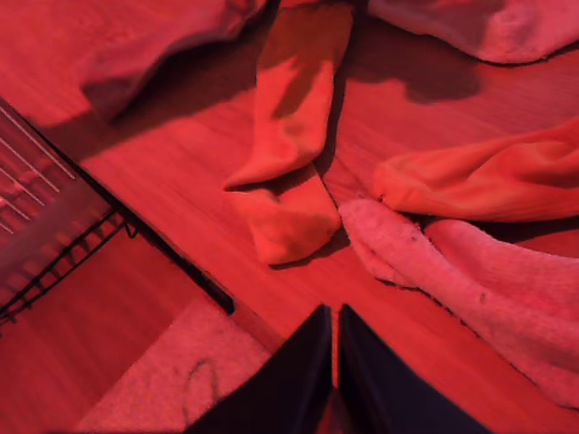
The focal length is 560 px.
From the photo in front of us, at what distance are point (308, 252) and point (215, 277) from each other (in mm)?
60

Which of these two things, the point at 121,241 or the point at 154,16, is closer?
the point at 154,16

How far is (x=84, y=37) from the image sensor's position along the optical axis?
1.697 feet

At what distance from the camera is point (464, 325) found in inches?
10.67

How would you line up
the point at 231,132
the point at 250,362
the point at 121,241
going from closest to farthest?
the point at 231,132
the point at 250,362
the point at 121,241

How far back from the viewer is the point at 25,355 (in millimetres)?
1332

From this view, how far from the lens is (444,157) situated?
309 millimetres

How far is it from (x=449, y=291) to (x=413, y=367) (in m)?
0.05

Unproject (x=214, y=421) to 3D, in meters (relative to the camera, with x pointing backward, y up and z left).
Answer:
(-0.082, -0.029, 0.011)

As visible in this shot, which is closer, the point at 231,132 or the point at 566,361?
the point at 566,361

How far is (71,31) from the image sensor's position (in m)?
0.53

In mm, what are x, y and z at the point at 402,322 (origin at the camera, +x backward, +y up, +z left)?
(-282, -53, -57)

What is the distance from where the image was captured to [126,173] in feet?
1.33

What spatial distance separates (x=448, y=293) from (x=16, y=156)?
118.9 centimetres

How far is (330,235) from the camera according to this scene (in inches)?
12.23

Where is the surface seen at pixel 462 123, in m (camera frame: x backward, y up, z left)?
(-0.337, 0.058, -0.106)

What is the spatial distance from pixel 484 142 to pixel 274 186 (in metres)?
0.13

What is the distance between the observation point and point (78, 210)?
1.41 metres

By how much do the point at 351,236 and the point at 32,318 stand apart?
128.7cm

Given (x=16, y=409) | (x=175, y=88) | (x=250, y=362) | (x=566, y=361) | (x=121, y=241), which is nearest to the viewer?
(x=566, y=361)

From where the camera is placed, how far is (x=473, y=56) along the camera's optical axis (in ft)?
1.19

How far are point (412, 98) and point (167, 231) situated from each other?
180mm
